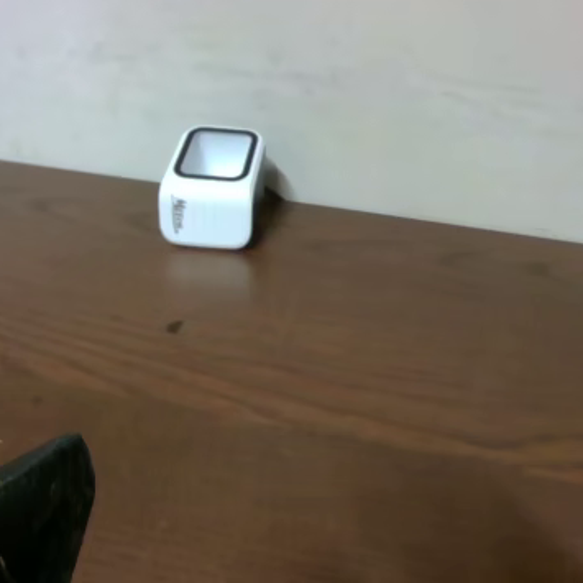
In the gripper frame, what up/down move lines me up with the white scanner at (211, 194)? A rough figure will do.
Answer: Down: 0.05 metres.
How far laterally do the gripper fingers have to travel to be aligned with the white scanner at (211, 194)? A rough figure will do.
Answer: Left: 0.13 metres.
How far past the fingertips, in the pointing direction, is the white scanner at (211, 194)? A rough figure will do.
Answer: 0.40 metres.
